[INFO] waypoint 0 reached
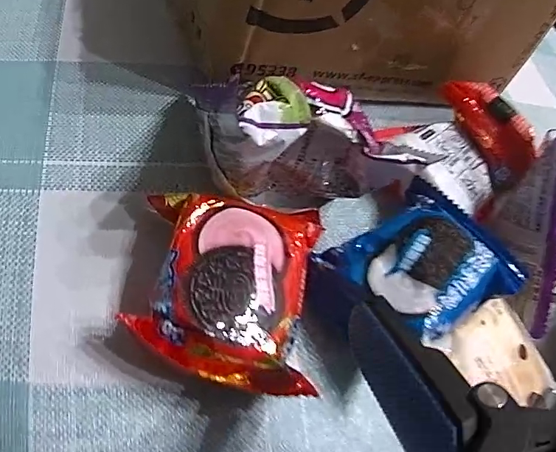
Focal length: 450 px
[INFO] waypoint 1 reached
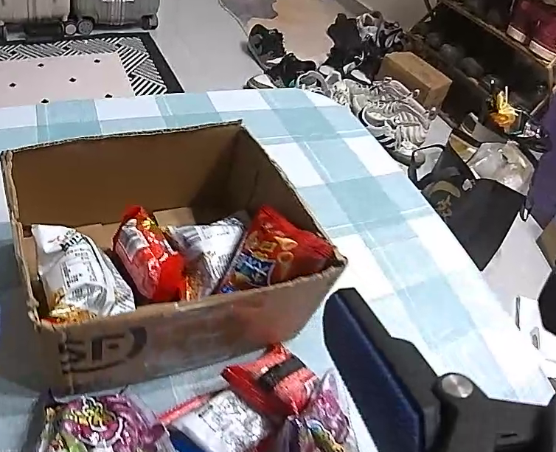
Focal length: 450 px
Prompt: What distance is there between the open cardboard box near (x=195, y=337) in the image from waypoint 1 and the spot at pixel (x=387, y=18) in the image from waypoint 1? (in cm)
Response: about 295.8 cm

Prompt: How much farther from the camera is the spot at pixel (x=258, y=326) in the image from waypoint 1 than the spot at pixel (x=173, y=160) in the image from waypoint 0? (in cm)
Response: 15.5 cm

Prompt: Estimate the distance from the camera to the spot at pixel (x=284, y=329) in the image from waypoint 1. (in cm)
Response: about 40.0 cm

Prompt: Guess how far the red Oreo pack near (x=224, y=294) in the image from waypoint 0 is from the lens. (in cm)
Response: about 15.3 cm

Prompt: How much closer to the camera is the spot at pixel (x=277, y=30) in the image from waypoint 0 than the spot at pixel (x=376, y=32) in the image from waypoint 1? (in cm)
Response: 218.2 cm

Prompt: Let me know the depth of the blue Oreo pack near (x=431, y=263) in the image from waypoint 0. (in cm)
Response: about 18.2 cm

